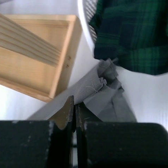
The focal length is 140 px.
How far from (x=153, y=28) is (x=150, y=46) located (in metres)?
0.042

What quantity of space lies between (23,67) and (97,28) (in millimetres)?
293

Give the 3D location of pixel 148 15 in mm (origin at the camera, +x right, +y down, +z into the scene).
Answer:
(114, -121, 252)

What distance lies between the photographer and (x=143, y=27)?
0.826 feet

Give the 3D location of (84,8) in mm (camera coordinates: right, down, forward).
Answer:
(1, -170, 315)

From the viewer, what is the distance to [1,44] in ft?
0.671

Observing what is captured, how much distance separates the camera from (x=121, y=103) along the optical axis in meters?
0.326

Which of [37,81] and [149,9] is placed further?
[37,81]

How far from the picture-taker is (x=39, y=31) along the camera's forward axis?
0.454 meters

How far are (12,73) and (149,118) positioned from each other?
0.450 m

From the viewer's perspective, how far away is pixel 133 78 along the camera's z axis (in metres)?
0.333

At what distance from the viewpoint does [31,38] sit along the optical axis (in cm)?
25.7

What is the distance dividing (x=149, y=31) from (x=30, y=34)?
0.214 m

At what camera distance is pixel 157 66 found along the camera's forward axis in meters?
0.204

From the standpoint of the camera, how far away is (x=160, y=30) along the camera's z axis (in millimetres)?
240

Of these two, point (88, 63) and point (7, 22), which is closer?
point (7, 22)

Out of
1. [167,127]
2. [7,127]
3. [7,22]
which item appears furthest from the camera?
[167,127]
